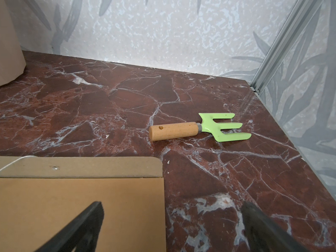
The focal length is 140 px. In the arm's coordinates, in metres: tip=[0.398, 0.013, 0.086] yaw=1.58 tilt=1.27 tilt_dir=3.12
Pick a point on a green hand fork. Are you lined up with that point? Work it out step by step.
Green hand fork: at (201, 129)
Where the gripper would land if it went straight down: (162, 235)
Offset right in the image ~ 0.057 m
Offset up in the image ~ 0.139 m
Image right, in the arm's axes = (cos(yaw), sin(yaw)) = (cos(1.58), sin(1.58)) = (-0.009, 1.000)
Image up, in the arm's axes = (-sin(yaw), cos(yaw)) = (-1.000, -0.009)
Move = offset right * image right + offset up * image up = 0.057 * (-0.009, 1.000) + 0.139 * (-1.000, -0.009) = (-0.140, 0.056) m
New position = tip + move = (0.398, 0.013) + (-0.140, 0.056) = (0.258, 0.069) m
Length of the move = sqrt((-0.140)**2 + 0.056**2) = 0.151 m
Lined up (within 0.02 m)? 0.151 >= 0.02, so no
